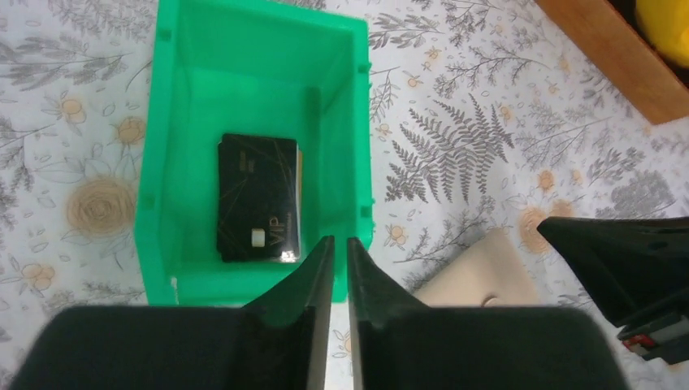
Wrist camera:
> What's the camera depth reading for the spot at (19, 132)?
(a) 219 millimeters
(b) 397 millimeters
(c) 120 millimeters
(a) 219 millimeters
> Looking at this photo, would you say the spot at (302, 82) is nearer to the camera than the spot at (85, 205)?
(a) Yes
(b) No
(b) No
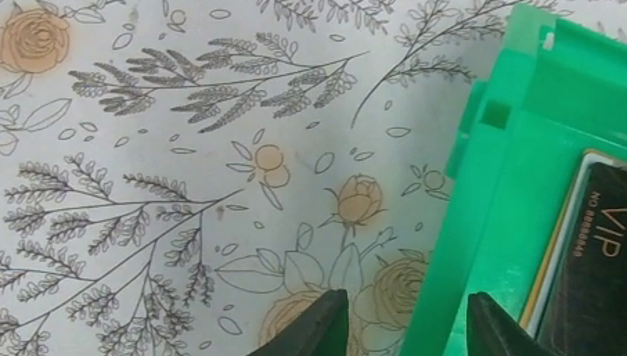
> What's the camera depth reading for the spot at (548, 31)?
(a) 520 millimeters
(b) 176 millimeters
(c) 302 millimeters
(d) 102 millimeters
(b) 176 millimeters
